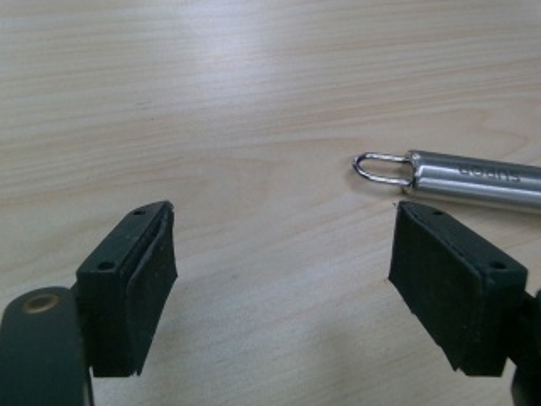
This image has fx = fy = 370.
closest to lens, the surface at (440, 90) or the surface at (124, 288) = the surface at (124, 288)
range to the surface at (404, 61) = 8.5 inches
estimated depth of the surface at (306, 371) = 4.8 inches
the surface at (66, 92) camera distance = 6.6 inches
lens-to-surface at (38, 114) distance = 6.2 inches
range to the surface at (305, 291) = 5.3 inches
